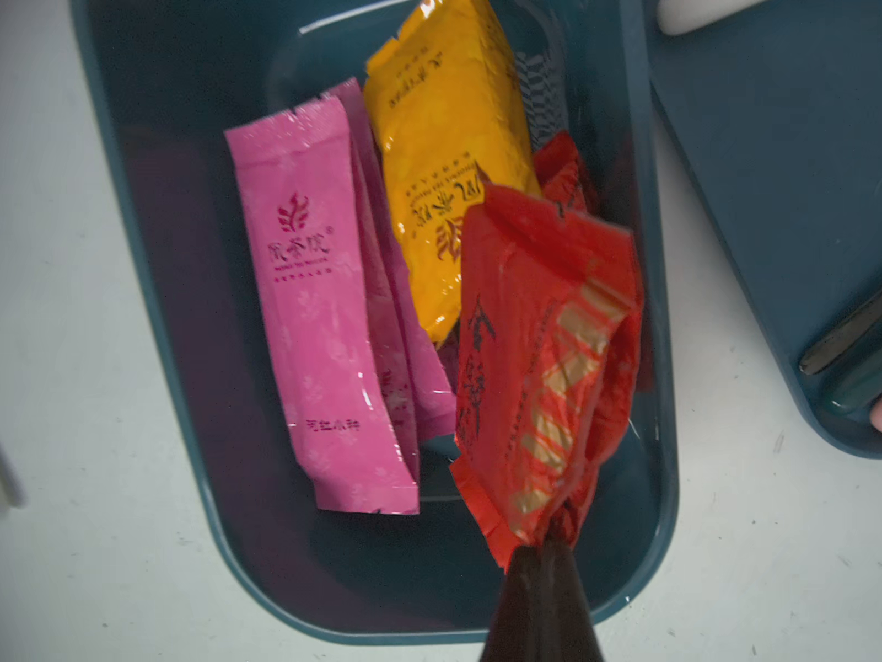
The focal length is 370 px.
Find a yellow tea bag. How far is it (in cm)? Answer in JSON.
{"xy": [444, 102], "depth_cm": 11.4}
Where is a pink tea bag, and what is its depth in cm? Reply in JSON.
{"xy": [289, 150], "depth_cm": 14.4}
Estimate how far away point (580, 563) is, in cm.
14.3
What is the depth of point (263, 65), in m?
0.159
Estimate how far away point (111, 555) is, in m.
0.208
